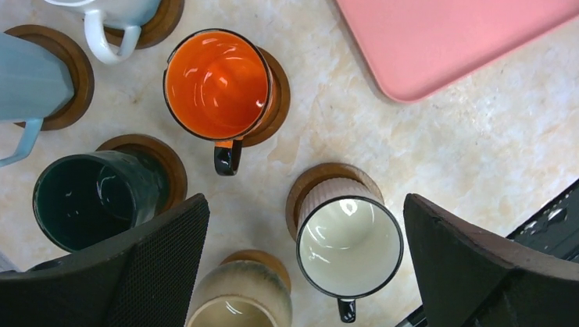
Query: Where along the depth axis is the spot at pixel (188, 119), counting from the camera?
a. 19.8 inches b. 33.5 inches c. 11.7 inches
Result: c
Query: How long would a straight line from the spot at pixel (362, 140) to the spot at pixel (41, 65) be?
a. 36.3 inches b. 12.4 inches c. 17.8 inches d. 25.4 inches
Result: b
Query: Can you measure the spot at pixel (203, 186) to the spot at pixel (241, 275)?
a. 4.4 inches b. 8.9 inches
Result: a
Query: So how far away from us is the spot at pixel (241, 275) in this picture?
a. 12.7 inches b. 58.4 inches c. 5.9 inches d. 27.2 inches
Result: a
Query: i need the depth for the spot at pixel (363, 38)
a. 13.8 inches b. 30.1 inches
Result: a
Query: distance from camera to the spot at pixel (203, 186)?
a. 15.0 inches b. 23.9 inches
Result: a
